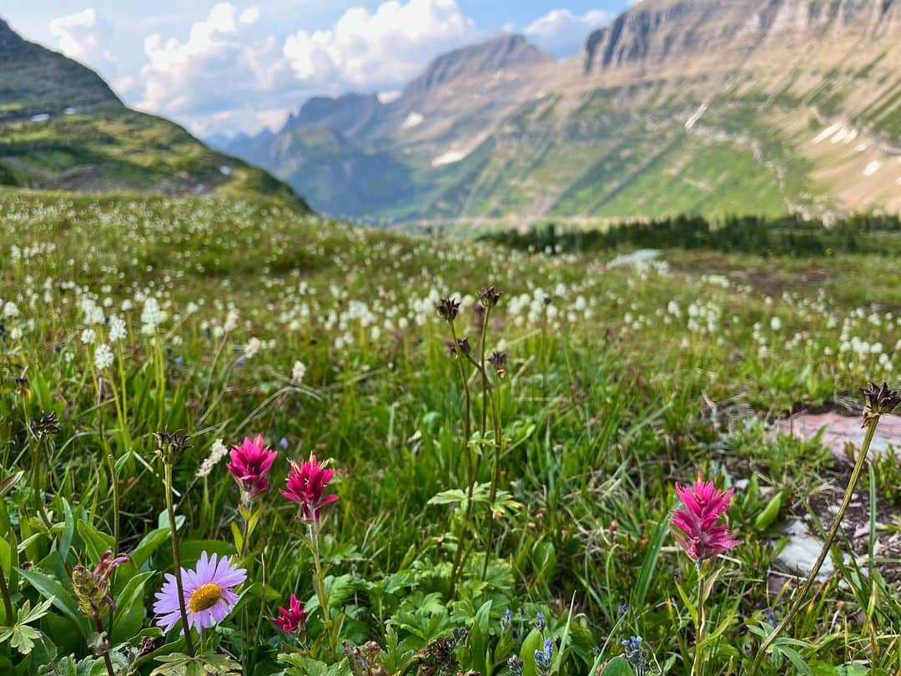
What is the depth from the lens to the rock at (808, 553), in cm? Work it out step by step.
Opposite edges: (784, 529), (831, 574)
Actual span parallel to the image plane ≈ 7.1 cm
Apparent span = √((831 - 784)² + (574 - 529)²) = 65 px
Focal length ≈ 610 px
Depth = focal length × actual span / apparent span = 610 × 7.1 / 65 = 66.6 cm
